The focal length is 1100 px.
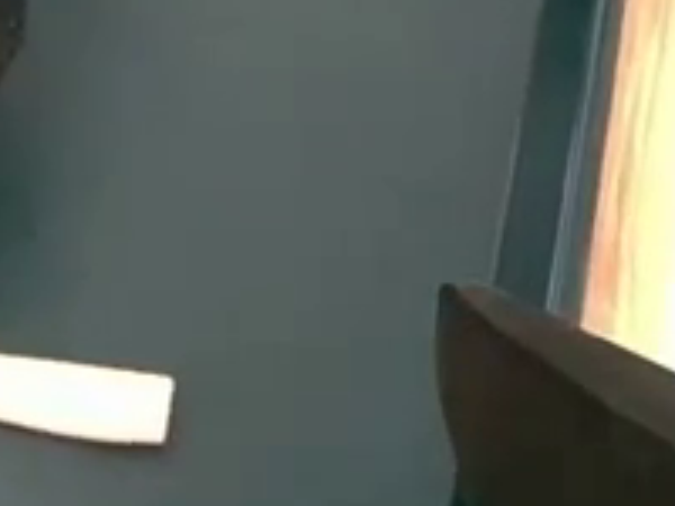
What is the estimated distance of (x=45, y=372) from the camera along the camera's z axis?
30.5 cm

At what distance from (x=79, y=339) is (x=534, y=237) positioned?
0.144 metres

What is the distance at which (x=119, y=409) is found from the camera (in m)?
0.305

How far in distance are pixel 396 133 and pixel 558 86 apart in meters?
0.058

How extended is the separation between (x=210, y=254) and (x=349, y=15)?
0.343 feet

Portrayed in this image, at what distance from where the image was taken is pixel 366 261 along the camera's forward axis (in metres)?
0.350

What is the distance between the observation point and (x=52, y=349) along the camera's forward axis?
317mm

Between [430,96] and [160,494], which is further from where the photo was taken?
[430,96]

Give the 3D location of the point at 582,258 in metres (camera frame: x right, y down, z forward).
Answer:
(0.071, 0.001, 0.354)

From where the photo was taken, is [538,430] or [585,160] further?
[585,160]

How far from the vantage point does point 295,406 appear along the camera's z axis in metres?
0.327

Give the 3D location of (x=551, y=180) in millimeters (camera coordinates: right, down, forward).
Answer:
(65, -24, 369)

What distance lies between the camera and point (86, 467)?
307 millimetres

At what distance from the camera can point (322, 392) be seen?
0.330 m

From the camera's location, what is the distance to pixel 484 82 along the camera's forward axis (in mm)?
386

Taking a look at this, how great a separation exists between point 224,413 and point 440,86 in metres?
0.136

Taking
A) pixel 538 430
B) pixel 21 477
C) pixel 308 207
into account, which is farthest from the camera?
pixel 308 207

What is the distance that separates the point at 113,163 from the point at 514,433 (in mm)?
265

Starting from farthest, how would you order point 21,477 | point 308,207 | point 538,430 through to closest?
point 308,207, point 21,477, point 538,430

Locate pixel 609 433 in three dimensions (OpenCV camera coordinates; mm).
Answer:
(18, 12, 84)

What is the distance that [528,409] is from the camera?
9.5cm

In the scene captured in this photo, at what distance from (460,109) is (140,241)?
118 millimetres

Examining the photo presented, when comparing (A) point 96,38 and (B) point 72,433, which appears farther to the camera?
(A) point 96,38
